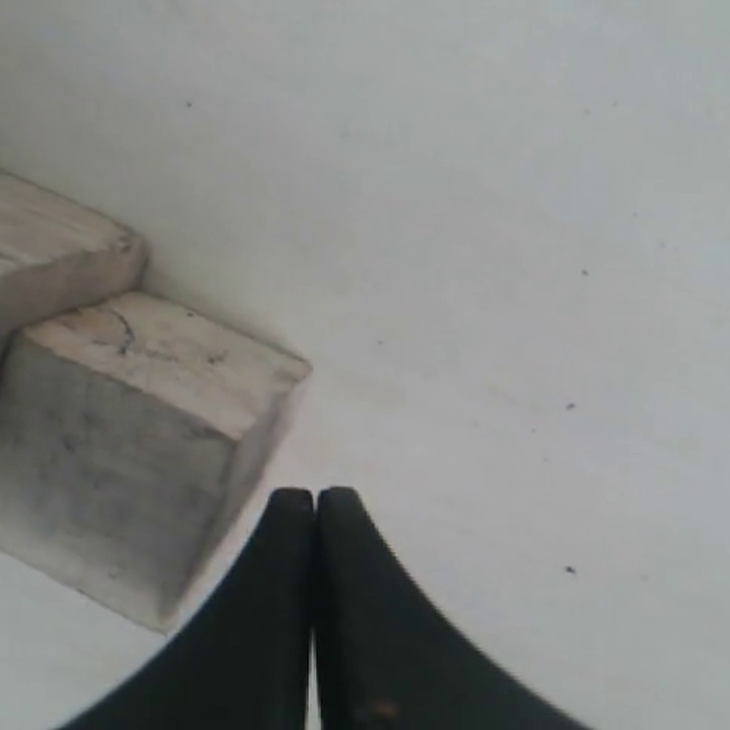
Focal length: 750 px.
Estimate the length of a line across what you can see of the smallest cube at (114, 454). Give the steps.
Actual span ≈ 5.1 cm
Opposite edges: (53, 577), (187, 309)
Span in the image = √((187 - 53)² + (577 - 309)²) = 300 px
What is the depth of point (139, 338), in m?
0.12
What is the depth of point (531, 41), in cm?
11.5
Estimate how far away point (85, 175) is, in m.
0.14
